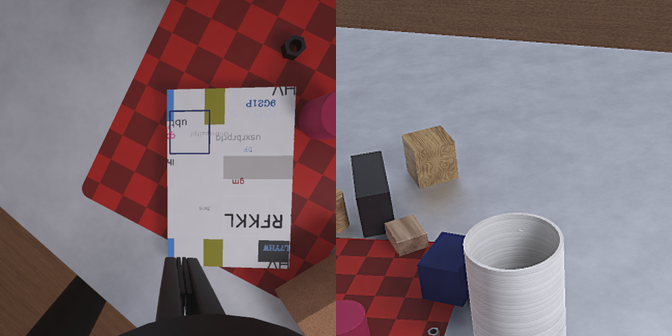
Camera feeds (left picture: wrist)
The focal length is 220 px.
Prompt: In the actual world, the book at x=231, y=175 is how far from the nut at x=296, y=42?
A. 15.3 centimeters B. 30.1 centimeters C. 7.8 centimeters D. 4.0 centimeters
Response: A

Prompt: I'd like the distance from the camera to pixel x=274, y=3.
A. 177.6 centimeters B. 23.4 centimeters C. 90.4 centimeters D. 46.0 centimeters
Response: B

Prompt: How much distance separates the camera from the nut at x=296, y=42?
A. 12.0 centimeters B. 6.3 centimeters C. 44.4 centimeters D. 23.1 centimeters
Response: D

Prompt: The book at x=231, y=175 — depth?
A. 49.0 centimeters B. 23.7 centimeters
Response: B

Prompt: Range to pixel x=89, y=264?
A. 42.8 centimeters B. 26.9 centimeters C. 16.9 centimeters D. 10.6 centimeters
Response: B

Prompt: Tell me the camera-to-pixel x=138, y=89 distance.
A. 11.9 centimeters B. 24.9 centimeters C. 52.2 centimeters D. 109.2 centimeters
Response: B

